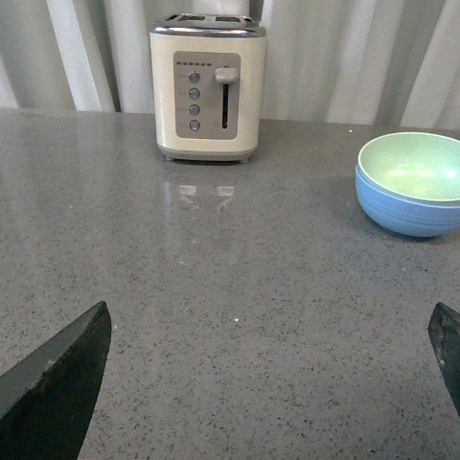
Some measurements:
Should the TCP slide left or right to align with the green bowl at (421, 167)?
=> right
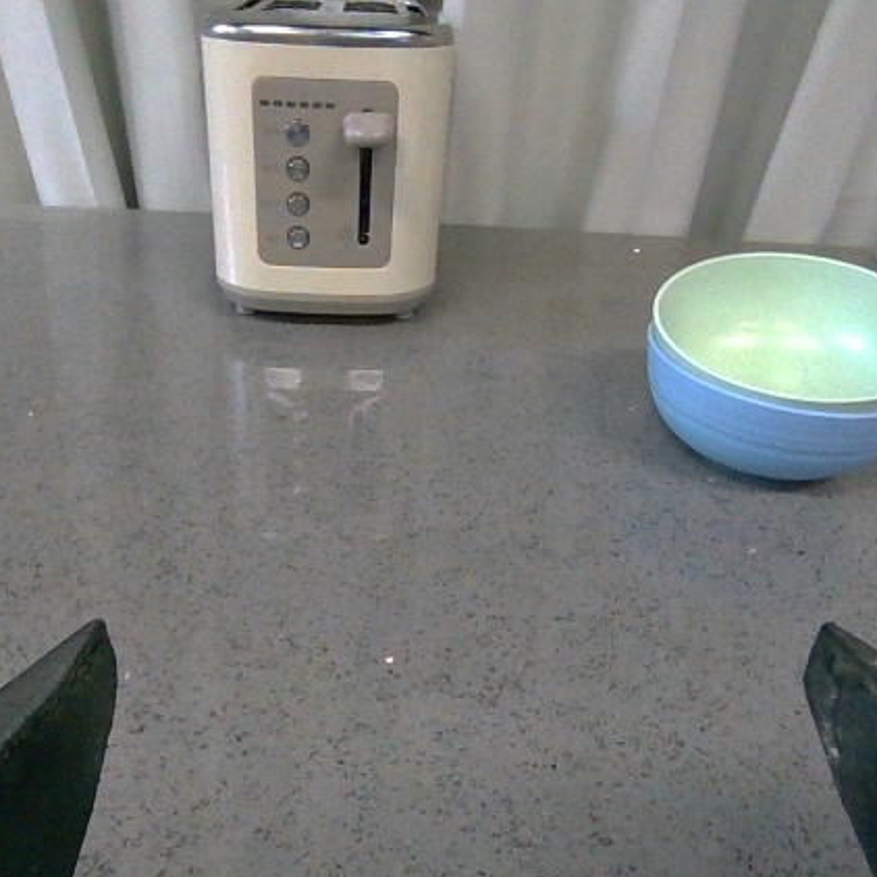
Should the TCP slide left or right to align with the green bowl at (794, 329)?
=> right
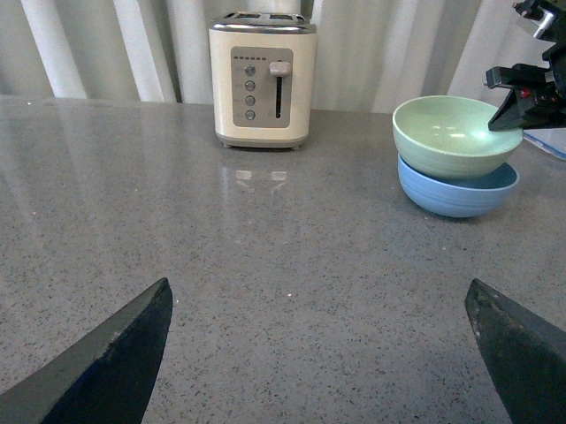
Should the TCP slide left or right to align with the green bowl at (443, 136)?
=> right
